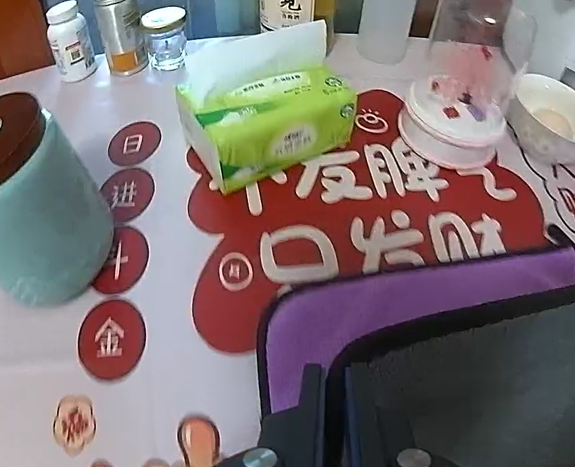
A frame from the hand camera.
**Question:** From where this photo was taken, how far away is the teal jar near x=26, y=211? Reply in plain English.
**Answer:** The depth is 227mm.

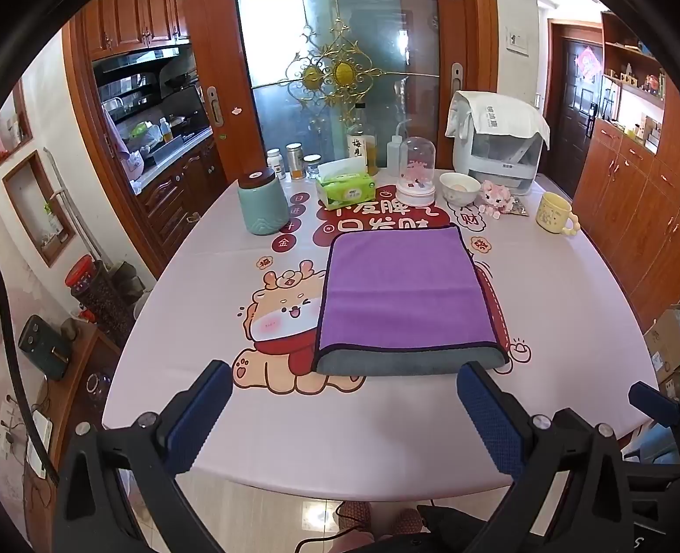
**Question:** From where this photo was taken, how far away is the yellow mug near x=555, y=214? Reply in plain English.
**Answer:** The depth is 513mm.

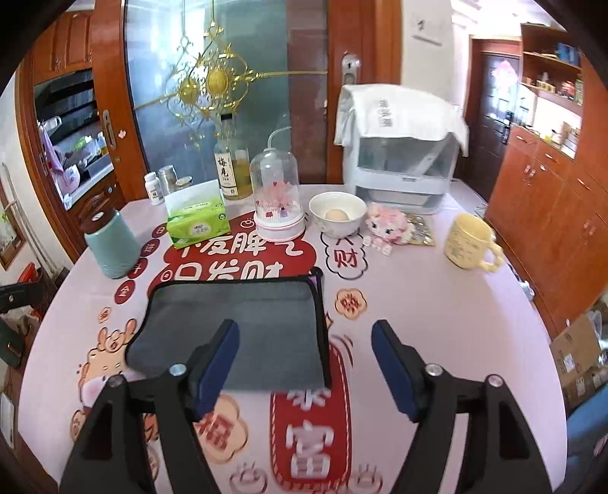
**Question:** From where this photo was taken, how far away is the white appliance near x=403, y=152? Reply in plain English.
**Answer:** The depth is 432mm.

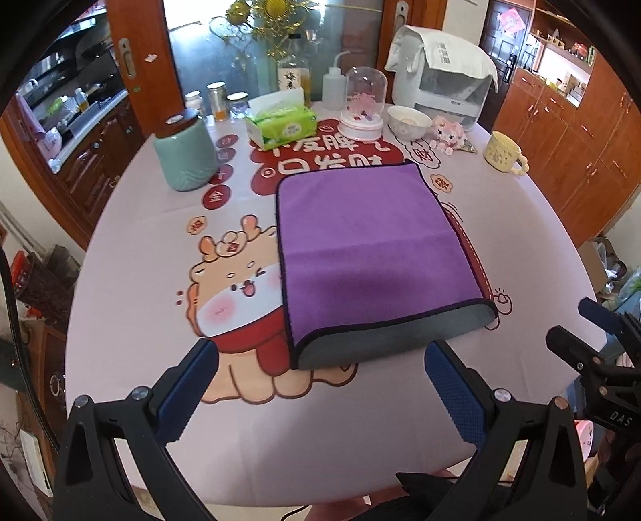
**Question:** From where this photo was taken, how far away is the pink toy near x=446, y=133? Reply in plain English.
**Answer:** The depth is 464mm.

